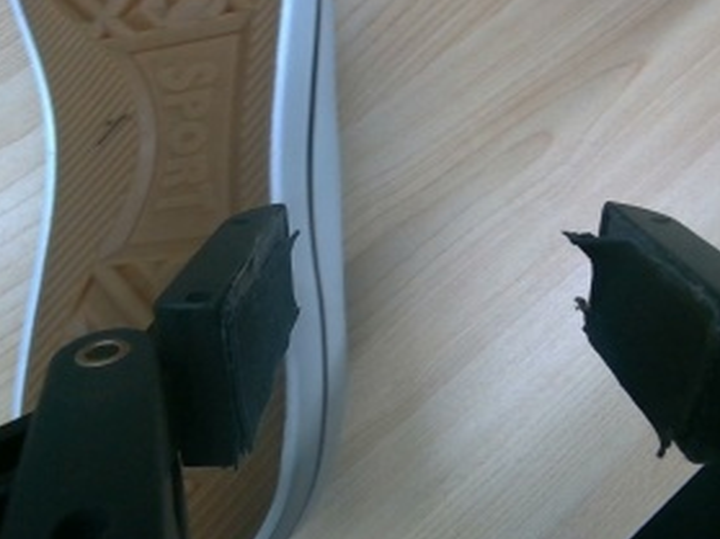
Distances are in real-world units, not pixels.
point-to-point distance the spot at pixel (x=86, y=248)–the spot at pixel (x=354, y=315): 0.09 m
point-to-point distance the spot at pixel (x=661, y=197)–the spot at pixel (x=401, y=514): 0.15 m
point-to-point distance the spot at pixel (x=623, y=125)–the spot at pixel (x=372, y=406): 0.14 m
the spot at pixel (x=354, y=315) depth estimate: 0.19 m
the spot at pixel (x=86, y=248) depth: 0.18 m
